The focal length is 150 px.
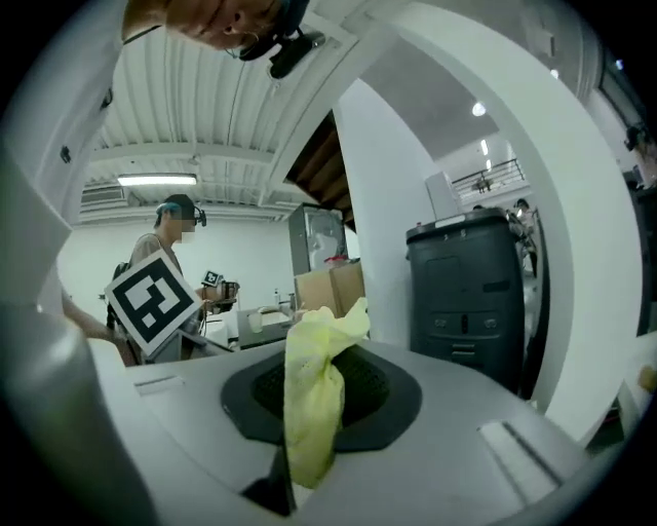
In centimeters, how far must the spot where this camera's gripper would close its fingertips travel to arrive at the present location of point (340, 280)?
76.2

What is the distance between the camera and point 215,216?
2825mm

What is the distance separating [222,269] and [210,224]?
1.015 m

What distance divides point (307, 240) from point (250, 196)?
214.6 cm

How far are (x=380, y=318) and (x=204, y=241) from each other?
3.453m

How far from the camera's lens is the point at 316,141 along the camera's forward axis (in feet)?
5.683

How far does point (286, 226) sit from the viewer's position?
12.225 feet

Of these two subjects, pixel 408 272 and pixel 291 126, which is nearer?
pixel 408 272

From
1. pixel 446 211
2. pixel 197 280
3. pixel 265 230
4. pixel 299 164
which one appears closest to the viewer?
pixel 446 211

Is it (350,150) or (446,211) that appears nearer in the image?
(350,150)

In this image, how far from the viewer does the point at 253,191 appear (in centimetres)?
273.9

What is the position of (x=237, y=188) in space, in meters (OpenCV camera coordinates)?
(-1.719, -1.370, 2.583)

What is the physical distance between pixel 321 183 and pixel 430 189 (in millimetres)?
1595

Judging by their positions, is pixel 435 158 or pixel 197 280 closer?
pixel 197 280

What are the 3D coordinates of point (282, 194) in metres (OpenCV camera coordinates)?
(-0.878, -1.292, 2.878)

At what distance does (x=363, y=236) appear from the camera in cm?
90.3

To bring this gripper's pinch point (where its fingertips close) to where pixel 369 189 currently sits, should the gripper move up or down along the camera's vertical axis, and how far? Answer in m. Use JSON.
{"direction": "up", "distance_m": 0.518}

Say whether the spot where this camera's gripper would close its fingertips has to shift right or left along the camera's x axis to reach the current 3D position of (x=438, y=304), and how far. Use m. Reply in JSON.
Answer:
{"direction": "right", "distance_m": 0.539}

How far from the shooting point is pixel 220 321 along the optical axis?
2518 millimetres

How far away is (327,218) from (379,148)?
0.972m

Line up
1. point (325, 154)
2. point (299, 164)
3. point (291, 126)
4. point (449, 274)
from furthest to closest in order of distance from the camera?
point (299, 164) → point (325, 154) → point (291, 126) → point (449, 274)

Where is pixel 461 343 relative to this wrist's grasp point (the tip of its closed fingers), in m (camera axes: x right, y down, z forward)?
(0.622, 0.332, 0.416)

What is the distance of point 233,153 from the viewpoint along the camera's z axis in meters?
1.623

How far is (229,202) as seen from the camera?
294.8cm

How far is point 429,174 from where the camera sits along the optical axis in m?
2.040

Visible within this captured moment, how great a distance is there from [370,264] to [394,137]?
69.31 inches

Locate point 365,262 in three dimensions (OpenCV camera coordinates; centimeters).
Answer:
(23.0, 1.7, 89.8)
